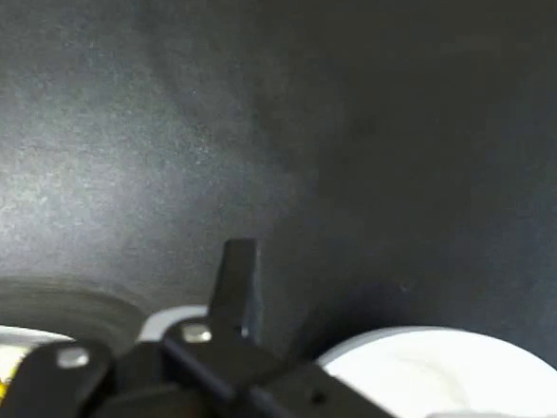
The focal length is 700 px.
Find the depth of the surface at (x=134, y=58). Measure in centimetres.
Answer: 33.5 centimetres
Is the surface at (x=309, y=12) or the surface at (x=213, y=397) the nearer one?
Answer: the surface at (x=213, y=397)
What's the z-distance of the surface at (x=134, y=234) from the camera? Measure in centimetres.
Answer: 34.6 centimetres
Report the point-to-point distance between the surface at (x=134, y=58) and the surface at (x=309, y=12). Measure in centimetres.
Answer: 8.7 centimetres
How far away from the viewer does the surface at (x=285, y=256) sit? Measure in centimetres.
Answer: 35.4 centimetres
Need depth of the surface at (x=426, y=320) from the camera. Measure in centimetres.
Answer: 36.7 centimetres
depth of the surface at (x=507, y=108)
Measure in centimetres.
Answer: 35.4 centimetres
